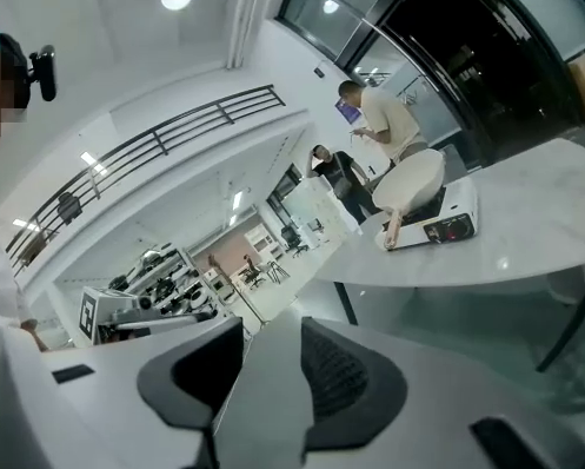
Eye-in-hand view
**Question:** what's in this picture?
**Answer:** a tilted wide-angle view from a gripper in a bright indoor workspace, with a pan on a portable stove and a couple of people standing nearby.

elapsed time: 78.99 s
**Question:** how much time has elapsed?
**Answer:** 78.99 s

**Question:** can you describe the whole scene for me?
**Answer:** it's a big white room with an upper level behind a dark railing, seen at a tilt past two dark gripper fingers. on the right there's a light tabletop with a pale pan on a portable stove, and two people stand behind it, one in a cream top and one in black. farther back there are chairs, shelves of equipment and bright ceiling lights.

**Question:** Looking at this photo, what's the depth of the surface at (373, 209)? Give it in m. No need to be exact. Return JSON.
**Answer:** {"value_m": 2.4}

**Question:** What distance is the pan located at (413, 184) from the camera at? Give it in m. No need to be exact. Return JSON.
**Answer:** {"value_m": 0.6}

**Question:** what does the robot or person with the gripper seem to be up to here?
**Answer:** maybe handling cookware on a table

